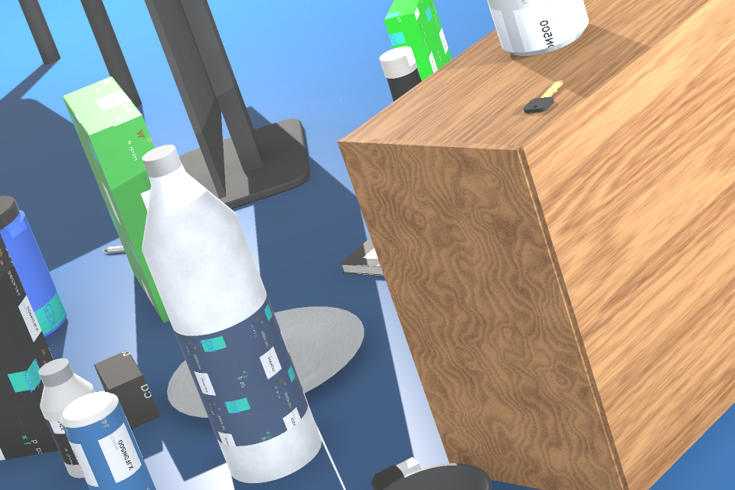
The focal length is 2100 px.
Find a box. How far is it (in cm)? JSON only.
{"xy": [128, 387], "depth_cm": 203.3}
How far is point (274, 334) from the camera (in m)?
1.841
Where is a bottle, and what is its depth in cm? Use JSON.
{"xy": [225, 325], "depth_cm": 180.7}
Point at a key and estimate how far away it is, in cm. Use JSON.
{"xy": [543, 100], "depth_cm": 159.2}
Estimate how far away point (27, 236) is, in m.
2.280
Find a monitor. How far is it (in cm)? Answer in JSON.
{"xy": [214, 93], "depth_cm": 251.1}
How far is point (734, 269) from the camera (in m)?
1.730
